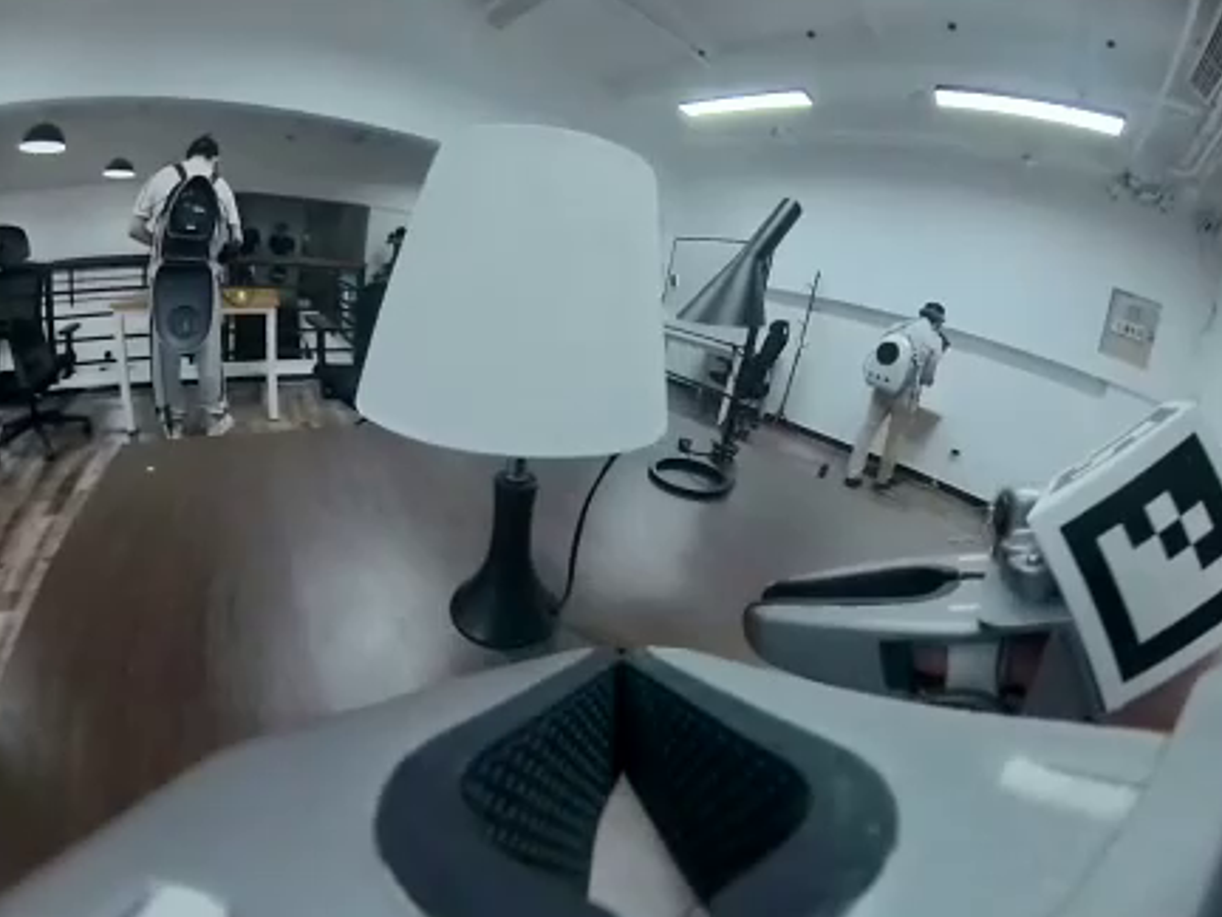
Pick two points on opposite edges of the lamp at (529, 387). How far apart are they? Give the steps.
Actual size ≈ 18.4 cm
Edges: (371, 337), (662, 430)
Size in the image = sqrt((662 - 371)^2 + (430 - 337)^2) = 305 px
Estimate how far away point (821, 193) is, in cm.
350.6
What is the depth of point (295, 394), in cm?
259.0
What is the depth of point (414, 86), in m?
2.719
